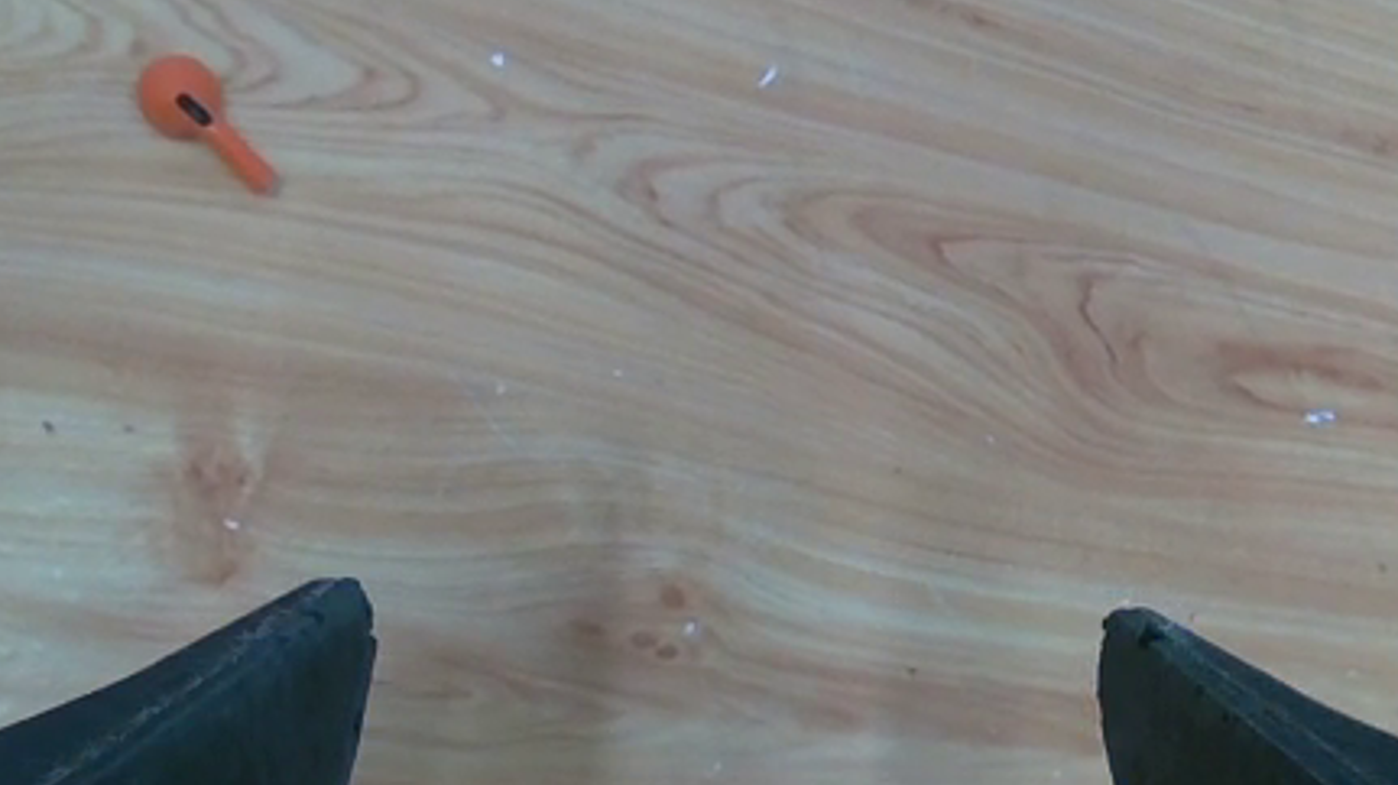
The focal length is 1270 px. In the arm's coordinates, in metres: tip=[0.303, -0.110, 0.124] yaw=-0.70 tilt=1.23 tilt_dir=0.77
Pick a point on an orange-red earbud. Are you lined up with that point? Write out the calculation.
Orange-red earbud: pixel (176, 89)
Where the gripper would land if it went straight down: (569, 745)
Offset right in the picture: about -0.091 m
Offset up in the picture: about 0.122 m
Picture right, in the arm's axes = (cos(yaw), sin(yaw)) = (cos(-0.70), sin(-0.70)) = (0.765, -0.644)
Picture up, in the arm's axes = (-sin(yaw), cos(yaw)) = (0.644, 0.765)
Move = offset right * picture right + offset up * picture up = -0.091 * (0.765, -0.644) + 0.122 * (0.644, 0.765) = (0.009, 0.152) m
Goal = tip + move = (0.303, -0.110) + (0.009, 0.152) = (0.312, 0.042) m
Distance to move = sqrt(0.009^2 + 0.152^2) = 0.152 m
Lined up (within 0.02 m)? 0.152 >= 0.02, so no
